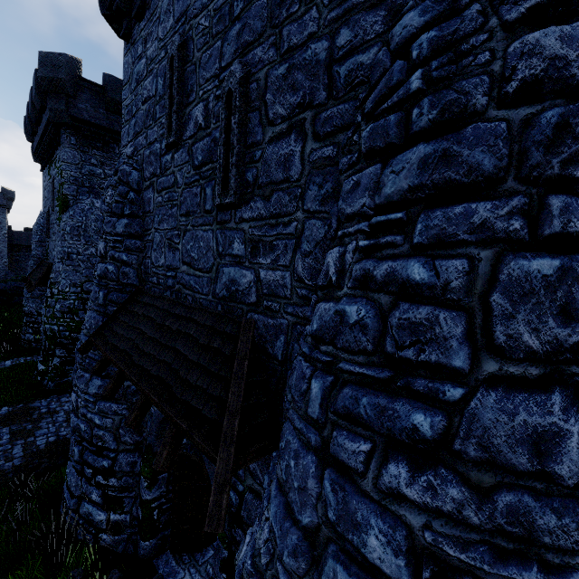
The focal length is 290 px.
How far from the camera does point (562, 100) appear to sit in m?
1.71

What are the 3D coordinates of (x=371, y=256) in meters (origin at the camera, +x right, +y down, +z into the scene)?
(0.70, -0.28, 2.48)

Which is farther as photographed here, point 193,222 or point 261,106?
point 193,222

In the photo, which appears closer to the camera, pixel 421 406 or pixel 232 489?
pixel 421 406

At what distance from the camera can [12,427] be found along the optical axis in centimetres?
1177

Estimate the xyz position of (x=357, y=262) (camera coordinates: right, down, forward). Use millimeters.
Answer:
(601, -235, 2549)

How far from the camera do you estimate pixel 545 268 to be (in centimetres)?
164

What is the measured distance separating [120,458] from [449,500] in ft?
26.6

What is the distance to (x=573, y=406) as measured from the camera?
1.62m

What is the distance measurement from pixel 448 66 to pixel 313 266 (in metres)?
2.05

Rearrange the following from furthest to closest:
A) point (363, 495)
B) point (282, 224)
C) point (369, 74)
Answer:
point (282, 224), point (369, 74), point (363, 495)

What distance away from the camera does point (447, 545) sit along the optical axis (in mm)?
1750

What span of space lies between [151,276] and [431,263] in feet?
21.2

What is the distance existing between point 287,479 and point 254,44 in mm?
5474

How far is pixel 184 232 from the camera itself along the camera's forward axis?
5.68 m

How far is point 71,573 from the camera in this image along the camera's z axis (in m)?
6.16

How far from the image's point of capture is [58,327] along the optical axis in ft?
50.1

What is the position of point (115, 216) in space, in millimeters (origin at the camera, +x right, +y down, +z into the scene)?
(-4556, -1905, 7574)

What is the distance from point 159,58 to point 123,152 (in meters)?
2.90

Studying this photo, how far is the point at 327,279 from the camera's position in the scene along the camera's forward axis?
300 cm

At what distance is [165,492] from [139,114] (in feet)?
30.9

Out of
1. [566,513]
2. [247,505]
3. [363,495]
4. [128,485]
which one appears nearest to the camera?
[566,513]

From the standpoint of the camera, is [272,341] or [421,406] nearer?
[421,406]
